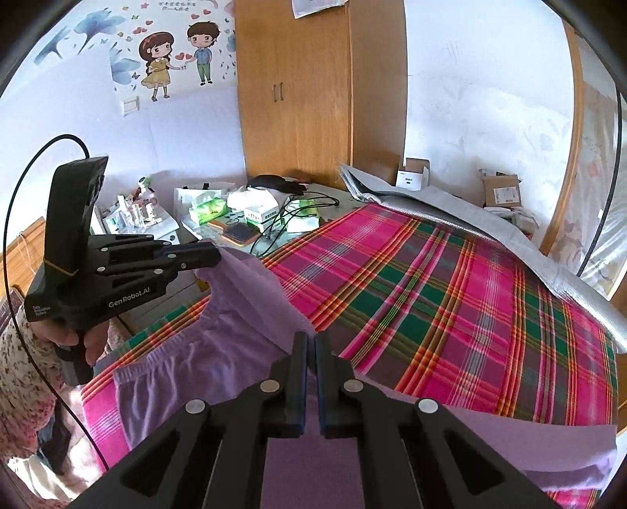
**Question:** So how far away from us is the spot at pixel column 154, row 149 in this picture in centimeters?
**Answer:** Roughly 94.8 cm

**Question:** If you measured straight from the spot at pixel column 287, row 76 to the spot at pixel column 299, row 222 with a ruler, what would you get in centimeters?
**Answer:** Roughly 77.3 cm

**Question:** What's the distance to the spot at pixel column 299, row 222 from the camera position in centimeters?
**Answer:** Roughly 69.4 cm

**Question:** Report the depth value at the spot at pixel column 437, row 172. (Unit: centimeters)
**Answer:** Roughly 113.8 cm

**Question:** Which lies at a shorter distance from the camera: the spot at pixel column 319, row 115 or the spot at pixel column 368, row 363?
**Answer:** The spot at pixel column 368, row 363

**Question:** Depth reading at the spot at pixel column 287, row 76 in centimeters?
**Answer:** Roughly 82.0 cm

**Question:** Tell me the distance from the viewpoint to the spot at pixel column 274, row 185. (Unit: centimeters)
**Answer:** Roughly 84.5 cm

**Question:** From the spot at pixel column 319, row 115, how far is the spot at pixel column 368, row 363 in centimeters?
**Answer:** Roughly 98.1 cm

